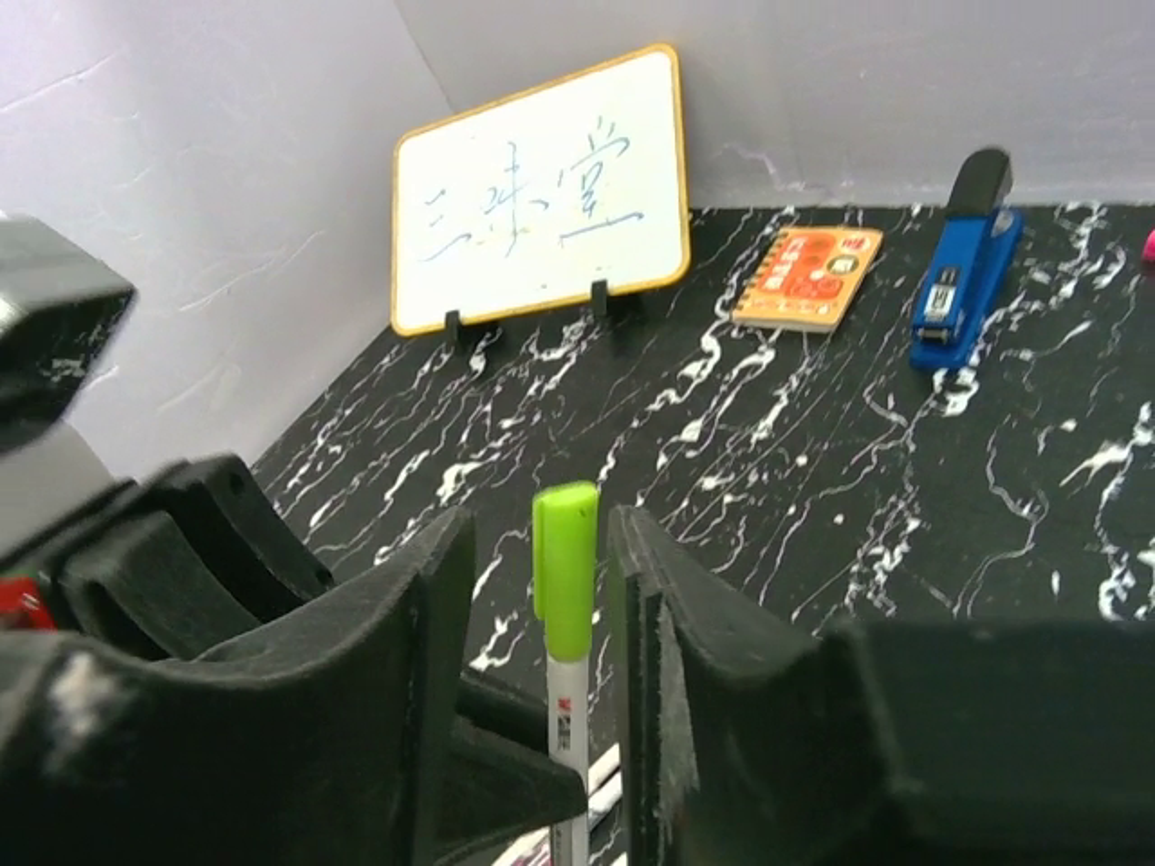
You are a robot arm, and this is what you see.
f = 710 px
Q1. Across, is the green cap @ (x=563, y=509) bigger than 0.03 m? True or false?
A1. False.

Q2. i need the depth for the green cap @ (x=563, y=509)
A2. 154 mm.

